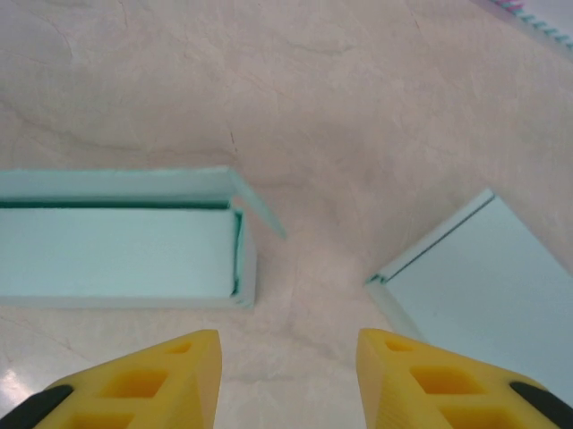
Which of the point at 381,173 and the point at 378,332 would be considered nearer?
the point at 378,332

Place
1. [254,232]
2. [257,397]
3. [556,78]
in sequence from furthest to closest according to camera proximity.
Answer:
[556,78] > [254,232] > [257,397]

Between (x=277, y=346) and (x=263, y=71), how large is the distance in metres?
0.226

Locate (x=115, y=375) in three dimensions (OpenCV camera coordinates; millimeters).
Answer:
(-33, 32, 69)

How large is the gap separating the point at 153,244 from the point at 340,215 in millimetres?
157

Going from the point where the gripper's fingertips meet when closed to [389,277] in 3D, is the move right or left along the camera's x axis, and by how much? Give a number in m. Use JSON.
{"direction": "right", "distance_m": 0.066}

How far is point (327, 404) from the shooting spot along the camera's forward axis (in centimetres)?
23.6

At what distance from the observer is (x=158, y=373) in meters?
0.070

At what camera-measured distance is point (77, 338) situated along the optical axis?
24.2 cm

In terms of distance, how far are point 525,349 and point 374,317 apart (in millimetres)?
91

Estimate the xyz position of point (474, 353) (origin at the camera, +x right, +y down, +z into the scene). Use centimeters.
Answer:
(11.5, 8.2, 20.8)

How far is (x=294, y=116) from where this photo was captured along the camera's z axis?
0.294m

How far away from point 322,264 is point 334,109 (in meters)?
0.132

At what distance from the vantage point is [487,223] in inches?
9.07

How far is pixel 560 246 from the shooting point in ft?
0.887

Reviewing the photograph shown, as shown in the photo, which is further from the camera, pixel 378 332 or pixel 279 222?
pixel 279 222

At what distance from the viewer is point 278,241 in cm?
26.5

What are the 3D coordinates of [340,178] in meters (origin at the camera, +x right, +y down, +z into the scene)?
(0.046, -0.030, 0.280)

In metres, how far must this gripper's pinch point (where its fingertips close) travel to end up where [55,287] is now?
0.111

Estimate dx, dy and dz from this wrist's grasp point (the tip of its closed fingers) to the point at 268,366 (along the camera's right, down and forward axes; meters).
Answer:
(-0.011, 0.069, 0.148)

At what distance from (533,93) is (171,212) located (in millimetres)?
328

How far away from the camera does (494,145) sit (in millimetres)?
293

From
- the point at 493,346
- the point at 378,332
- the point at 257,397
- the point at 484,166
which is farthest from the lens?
the point at 484,166

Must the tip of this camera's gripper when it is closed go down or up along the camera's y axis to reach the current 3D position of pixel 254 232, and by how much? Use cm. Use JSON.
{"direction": "up", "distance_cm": 2.2}

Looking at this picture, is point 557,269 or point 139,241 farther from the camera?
point 557,269

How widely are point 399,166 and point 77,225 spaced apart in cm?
23.1

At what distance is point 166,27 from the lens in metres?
0.315
